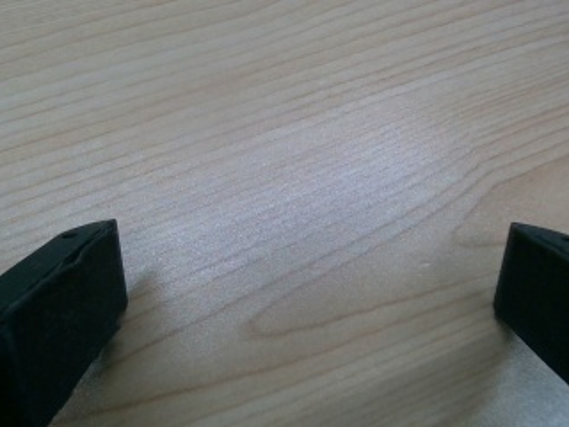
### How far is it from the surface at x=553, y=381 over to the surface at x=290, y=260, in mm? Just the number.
70

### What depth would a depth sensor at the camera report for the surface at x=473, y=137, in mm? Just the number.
125

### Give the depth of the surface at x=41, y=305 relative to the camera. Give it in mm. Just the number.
60

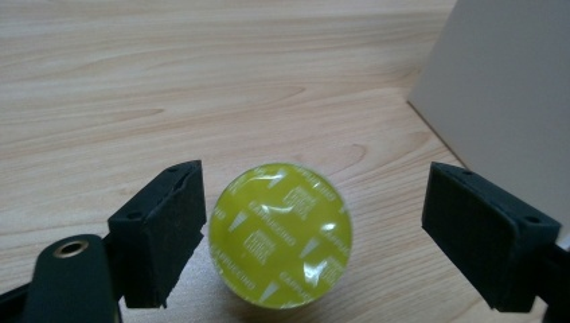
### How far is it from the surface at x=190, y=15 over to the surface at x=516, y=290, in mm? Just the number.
292

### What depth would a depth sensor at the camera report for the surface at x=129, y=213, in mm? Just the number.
67

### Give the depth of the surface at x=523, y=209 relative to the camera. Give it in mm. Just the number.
67

